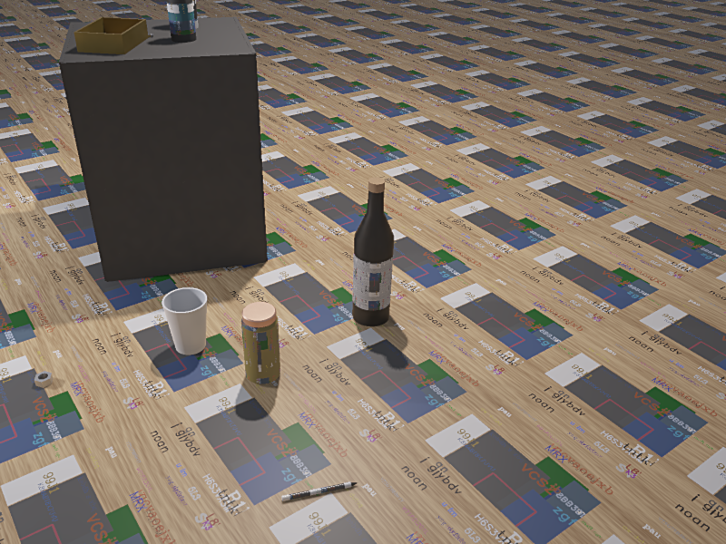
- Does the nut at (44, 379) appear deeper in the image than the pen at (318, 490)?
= yes
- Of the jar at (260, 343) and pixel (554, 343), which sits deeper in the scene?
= pixel (554, 343)
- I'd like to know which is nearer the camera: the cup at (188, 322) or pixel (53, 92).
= cup at (188, 322)
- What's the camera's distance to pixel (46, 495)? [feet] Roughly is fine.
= 3
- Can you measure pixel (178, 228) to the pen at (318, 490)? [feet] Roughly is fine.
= 2
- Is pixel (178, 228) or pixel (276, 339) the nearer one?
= pixel (276, 339)
